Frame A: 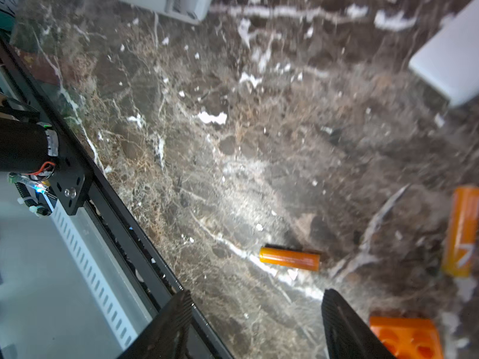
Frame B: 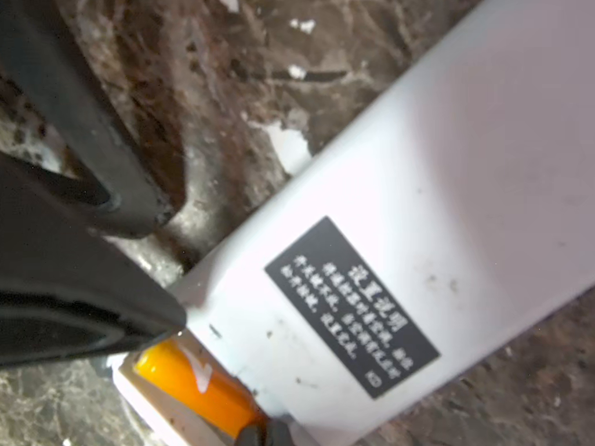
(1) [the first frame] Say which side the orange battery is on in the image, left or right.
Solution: Right.
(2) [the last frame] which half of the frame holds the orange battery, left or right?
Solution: Left.
